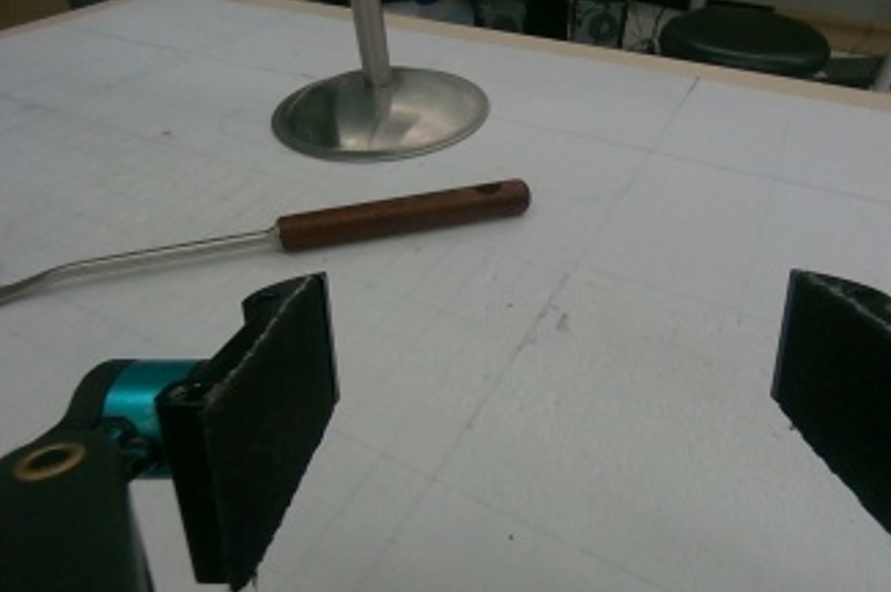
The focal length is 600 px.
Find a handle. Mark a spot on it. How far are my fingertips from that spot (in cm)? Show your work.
Where the fingertips would meet: pixel (540, 319), depth ≈ 11.2 cm
Handle: pixel (448, 209), depth ≈ 29.7 cm
Forward = object depth - fingertip depth = 29.7 - 11.2 = 18.5 cm
Right of the fingertips ≈ -3.1 cm
Down from the fingertips ≈ -4.4 cm
Total distance = √(forward² + right² + down²) = √(18.5² + (-3.1)² + (-4.4)²) = 19.3 cm
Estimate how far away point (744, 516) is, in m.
0.18
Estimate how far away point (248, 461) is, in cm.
7.1
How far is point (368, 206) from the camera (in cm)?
29.2
